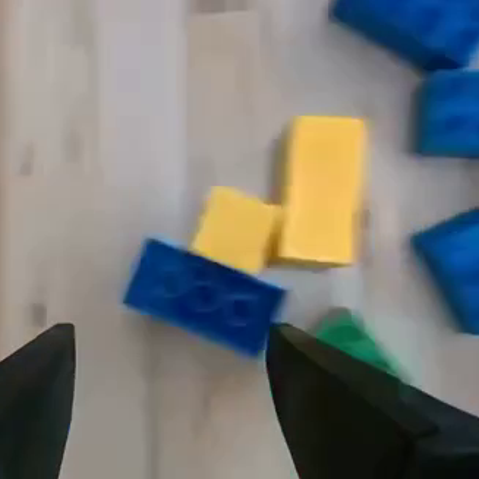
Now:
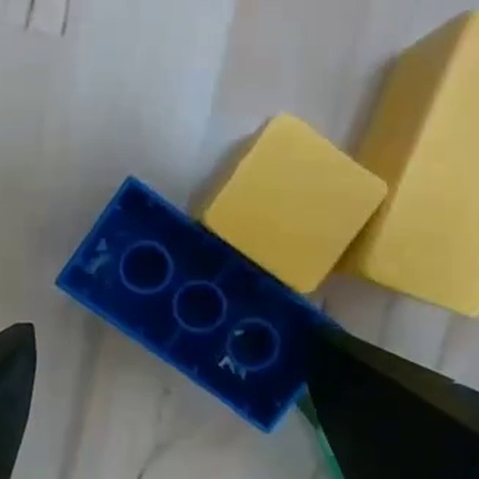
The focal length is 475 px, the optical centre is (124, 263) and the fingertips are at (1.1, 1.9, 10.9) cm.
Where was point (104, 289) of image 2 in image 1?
[149, 299]
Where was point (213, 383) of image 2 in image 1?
[224, 336]
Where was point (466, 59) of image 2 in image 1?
[301, 140]
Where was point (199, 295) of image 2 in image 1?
[202, 289]
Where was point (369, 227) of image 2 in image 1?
[281, 232]
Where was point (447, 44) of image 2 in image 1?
[291, 135]
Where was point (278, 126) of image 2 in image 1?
[217, 194]
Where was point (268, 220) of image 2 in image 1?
[224, 241]
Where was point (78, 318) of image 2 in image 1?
[137, 324]
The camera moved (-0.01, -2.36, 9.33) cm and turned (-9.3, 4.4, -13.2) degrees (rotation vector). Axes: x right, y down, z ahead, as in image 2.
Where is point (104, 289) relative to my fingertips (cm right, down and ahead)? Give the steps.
Match in image 1: (149, 299)
Lens distortion: small
With the camera's turn undone = (149, 299) rotated by (9.3, -4.4, 13.2) degrees = (113, 223)
Parallax in y = 223 - 289 = -66 px
Pixels from centre = 223 - 263 = -40 px
Depth = (focal length * move down - pixels from centre * move ahead) / parallax = (475 * (-2.36) - (-40) * 9.33) / (-66) = (-1121 - (-373.2)) / (-66) = -747.8 / (-66) = 11.3 cm
Right of the camera = (x - centre x) * depth / focal length = (104 - 124) * 11.3 / 475 = -0.5 cm
Down from the camera = (y - centre y) * depth / focal length = (289 - 263) * 11.3 / 475 = 0.6 cm
Offset = (right, down, depth) - fingertips = (-0.5, 0.6, 11.3) - (1.1, 1.9, 10.9) = (-1.6, -1.3, 0.4) cm
Would the fingertips close on that exact spot? maybe
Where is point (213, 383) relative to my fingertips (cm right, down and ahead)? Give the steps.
Match in image 1: (224, 336)
Lens distortion: small
With the camera's turn undone = (224, 336) rotated by (9.3, -4.4, 13.2) degrees = (176, 275)
Parallax in y = 275 - 383 = -108 px
Pixels from centre = 275 - 263 = 12 px
Depth = (focal length * move down - pixels from centre * move ahead) / parallax = (475 * (-2.36) - 12 * 9.33) / (-108) = (-1121 - 111.96) / (-108) = -1232.96 / (-108) = 11.4 cm
Right of the camera = (x - centre x) * depth / focal length = (213 - 124) * 11.4 / 475 = 2.1 cm
Down from the camera = (y - centre y) * depth / focal length = (383 - 263) * 11.4 / 475 = 2.9 cm
Offset = (right, down, depth) - fingertips = (2.1, 2.9, 11.4) - (1.1, 1.9, 10.9) = (1.0, 1.0, 0.5) cm
Would the fingertips close on that exact spot? maybe
